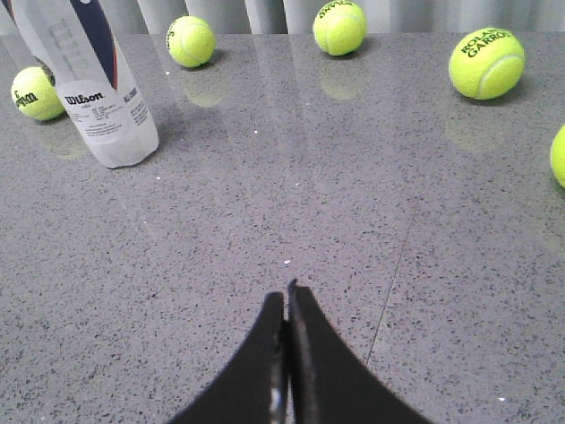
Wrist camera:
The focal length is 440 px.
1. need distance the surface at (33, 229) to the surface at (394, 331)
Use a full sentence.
Going straight from the surface at (33, 229) to the surface at (394, 331) covers 33.8 cm.
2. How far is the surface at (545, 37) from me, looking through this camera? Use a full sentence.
From the viewpoint of this photo, the surface at (545, 37) is 50.3 cm away.
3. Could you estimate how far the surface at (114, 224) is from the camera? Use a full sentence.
The distance between the lens and the surface at (114, 224) is 39.7 cm.
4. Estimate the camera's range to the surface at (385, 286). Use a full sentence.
The estimated depth of the surface at (385, 286) from the camera is 29.1 cm.
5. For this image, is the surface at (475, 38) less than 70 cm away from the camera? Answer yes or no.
yes
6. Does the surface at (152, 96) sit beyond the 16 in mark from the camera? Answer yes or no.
yes
